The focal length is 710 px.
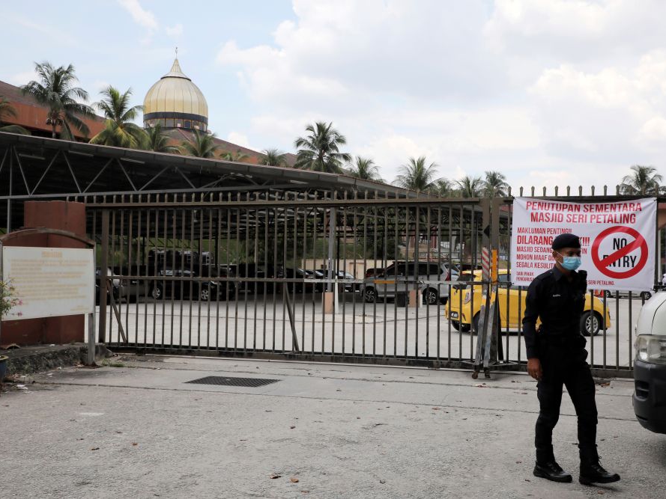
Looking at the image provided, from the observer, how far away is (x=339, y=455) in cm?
537

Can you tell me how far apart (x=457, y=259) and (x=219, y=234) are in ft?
12.1

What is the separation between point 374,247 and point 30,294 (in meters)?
4.33

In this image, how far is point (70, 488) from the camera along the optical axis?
4630 mm

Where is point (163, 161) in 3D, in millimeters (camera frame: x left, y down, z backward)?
(4856, -2537, -20429)

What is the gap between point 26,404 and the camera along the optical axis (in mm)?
7304

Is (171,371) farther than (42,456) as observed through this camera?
Yes

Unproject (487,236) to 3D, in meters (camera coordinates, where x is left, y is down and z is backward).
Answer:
(-1.96, -0.17, -8.95)

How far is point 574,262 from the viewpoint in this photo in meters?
4.88

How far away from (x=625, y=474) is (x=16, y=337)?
7894 millimetres

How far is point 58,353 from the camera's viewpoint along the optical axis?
956 centimetres

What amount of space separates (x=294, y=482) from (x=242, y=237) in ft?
25.5

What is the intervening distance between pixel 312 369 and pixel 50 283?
3.56m

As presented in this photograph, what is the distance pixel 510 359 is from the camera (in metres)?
10.6

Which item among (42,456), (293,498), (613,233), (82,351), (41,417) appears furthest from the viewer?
(82,351)

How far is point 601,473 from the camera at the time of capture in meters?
4.62

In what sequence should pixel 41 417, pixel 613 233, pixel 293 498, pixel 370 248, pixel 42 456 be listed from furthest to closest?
pixel 370 248, pixel 613 233, pixel 41 417, pixel 42 456, pixel 293 498

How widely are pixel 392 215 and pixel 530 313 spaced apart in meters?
6.17

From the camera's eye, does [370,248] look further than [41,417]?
Yes

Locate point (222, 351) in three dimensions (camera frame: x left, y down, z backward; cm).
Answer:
(162, 151, -1045)

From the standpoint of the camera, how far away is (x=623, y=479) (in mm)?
4749

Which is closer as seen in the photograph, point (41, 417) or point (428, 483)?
point (428, 483)

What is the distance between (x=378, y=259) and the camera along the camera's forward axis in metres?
10.6
